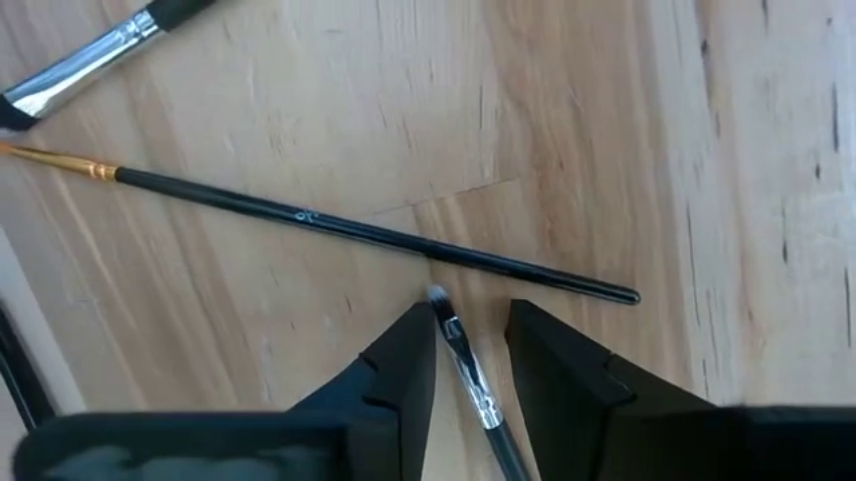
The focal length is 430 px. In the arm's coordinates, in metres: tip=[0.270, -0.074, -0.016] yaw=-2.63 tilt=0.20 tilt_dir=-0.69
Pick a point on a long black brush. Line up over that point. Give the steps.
Long black brush: at (359, 233)
Going straight down, the gripper lands at: (477, 314)
Offset right in the image ≈ -0.029 m
Offset up in the image ≈ 0.021 m
Image right, in the arm's axes = (cos(yaw), sin(yaw)) = (cos(-2.63), sin(-2.63)) = (-0.872, -0.490)
Image up, in the arm's axes = (-sin(yaw), cos(yaw)) = (0.490, -0.872)
Move = offset right × image right + offset up × image up = -0.029 × (-0.872, -0.490) + 0.021 × (0.490, -0.872) = (0.036, -0.004) m
Goal = tip + move = (0.270, -0.074) + (0.036, -0.004) = (0.306, -0.078) m
Distance to move = √(0.036² + (-0.004)²) = 0.036 m
Lined up before the move (within 0.02 m)? 0.036 ≥ 0.02, so no
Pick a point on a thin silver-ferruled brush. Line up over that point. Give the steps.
Thin silver-ferruled brush: at (467, 368)
Going straight down, the gripper lands at: (477, 314)
Offset right in the image ≈ -0.002 m
Offset up in the image ≈ -0.015 m
Image right, in the arm's axes = (cos(yaw), sin(yaw)) = (cos(-2.63), sin(-2.63)) = (-0.872, -0.490)
Image up, in the arm's axes = (-sin(yaw), cos(yaw)) = (0.490, -0.872)
Move = offset right × image right + offset up × image up = -0.002 × (-0.872, -0.490) + (-0.015) × (0.490, -0.872) = (-0.006, 0.014) m
Goal = tip + move = (0.270, -0.074) + (-0.006, 0.014) = (0.264, -0.060) m
Distance to move = √((-0.006)² + 0.014²) = 0.015 m
Lined up before the move (within 0.02 m)? 0.015 < 0.02, so yes
